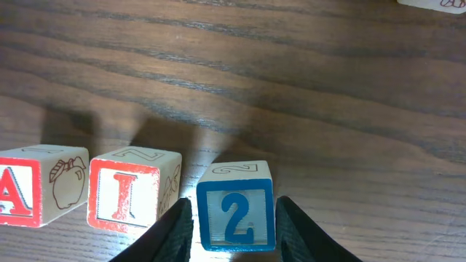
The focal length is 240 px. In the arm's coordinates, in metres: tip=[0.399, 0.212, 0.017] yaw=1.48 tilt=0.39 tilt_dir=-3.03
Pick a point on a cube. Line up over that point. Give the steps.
Cube: at (33, 187)
Where the gripper would land: (230, 216)
Gap right in the picture ~ -0.082 m
Gap up in the picture ~ 0.011 m
Picture right, in the arm's axes = (cos(yaw), sin(yaw)) = (cos(1.48), sin(1.48)) = (0.091, 0.996)
Picture up, in the arm's axes = (-sin(yaw), cos(yaw)) = (-0.996, 0.091)
Move = gap right * picture right + gap up * picture up = -0.082 * (0.091, 0.996) + 0.011 * (-0.996, 0.091) = (-0.018, -0.081) m
New position = tip + move = (0.399, 0.212) + (-0.018, -0.081) = (0.381, 0.131) m
Distance to move = sqrt((-0.018)**2 + (-0.081)**2) = 0.083 m
Lined up to begin with (within 0.02 m)? 0.083 >= 0.02, so no
